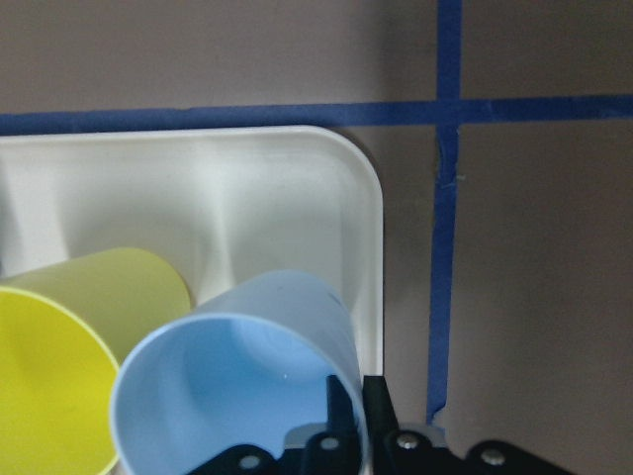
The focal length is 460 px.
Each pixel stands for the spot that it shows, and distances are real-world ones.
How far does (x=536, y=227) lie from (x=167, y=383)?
171 mm

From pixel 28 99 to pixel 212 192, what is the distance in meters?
0.093

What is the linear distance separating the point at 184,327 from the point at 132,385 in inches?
1.07

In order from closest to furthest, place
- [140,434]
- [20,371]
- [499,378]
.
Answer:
[140,434] → [20,371] → [499,378]

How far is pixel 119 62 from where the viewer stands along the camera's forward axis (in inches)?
7.95

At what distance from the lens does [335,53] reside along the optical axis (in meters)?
0.196

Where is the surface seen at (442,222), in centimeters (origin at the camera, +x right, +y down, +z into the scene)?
(5.7, -0.8, 21.2)

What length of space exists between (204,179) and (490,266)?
0.457ft

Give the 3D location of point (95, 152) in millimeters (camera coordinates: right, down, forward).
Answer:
(-103, -40, 210)

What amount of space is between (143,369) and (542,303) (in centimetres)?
17.9

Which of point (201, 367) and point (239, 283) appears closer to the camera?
point (201, 367)

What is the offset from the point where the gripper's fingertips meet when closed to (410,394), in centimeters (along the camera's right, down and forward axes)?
(3.5, 2.2, 7.6)

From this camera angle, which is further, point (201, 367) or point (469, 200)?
point (469, 200)

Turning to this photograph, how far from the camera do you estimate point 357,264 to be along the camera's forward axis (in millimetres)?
215

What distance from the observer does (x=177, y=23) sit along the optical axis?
196 mm

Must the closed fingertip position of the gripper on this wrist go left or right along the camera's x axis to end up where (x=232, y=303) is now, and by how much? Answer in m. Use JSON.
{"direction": "left", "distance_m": 0.042}

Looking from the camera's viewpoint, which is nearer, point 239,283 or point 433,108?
point 433,108

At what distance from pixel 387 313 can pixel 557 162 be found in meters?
0.103

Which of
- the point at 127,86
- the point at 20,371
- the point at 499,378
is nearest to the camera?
the point at 20,371

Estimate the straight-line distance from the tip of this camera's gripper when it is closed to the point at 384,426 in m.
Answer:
0.038

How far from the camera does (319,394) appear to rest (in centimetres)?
20.5

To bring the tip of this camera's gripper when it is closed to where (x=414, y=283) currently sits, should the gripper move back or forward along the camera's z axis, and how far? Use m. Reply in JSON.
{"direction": "forward", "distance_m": 0.060}

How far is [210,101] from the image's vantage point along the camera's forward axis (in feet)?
0.670

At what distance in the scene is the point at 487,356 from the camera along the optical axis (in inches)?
8.98

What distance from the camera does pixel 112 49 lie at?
20.1cm

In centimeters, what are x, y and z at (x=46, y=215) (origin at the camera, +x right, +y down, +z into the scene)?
(-13.0, -1.2, 21.9)

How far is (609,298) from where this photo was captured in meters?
0.217
